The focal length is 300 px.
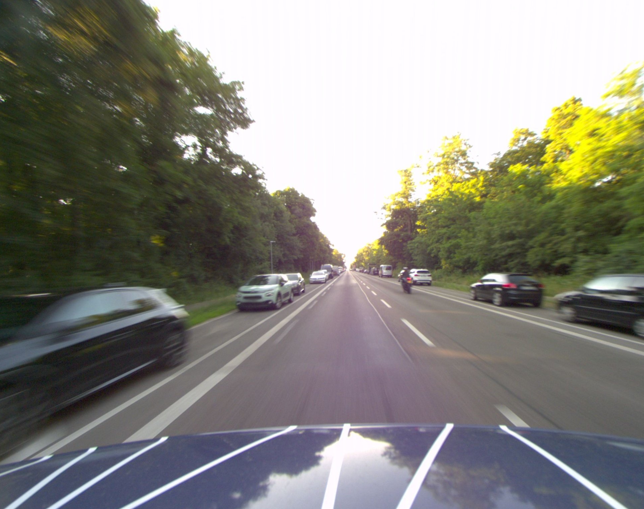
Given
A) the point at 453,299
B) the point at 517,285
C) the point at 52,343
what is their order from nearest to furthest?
1. the point at 52,343
2. the point at 517,285
3. the point at 453,299

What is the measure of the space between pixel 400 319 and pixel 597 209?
733 inches

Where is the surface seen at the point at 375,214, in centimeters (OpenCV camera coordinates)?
(1290, -921, 7111)

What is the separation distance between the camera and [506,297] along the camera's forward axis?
1131 centimetres

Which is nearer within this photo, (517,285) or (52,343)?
(52,343)

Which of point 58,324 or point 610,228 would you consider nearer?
point 58,324

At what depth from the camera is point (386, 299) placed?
15.9 metres

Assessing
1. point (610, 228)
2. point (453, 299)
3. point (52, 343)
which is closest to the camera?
point (52, 343)

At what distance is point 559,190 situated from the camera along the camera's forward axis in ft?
65.7

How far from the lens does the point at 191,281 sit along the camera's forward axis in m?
21.6

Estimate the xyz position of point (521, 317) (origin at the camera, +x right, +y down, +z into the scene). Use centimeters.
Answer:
(676, 213, 962)

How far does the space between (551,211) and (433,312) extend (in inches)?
639

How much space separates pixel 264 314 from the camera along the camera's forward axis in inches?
478

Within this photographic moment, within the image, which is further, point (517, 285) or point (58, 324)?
point (517, 285)

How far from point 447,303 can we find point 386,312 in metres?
4.66

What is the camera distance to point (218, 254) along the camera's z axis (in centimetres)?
2642

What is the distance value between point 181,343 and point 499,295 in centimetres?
1145

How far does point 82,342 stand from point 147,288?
13004 mm

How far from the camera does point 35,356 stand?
3.19m

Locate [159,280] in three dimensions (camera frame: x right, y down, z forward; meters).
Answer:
(-8.78, 1.46, 17.37)

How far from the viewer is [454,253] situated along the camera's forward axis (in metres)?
36.0

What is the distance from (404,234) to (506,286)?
166 feet

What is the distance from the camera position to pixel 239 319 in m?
11.3
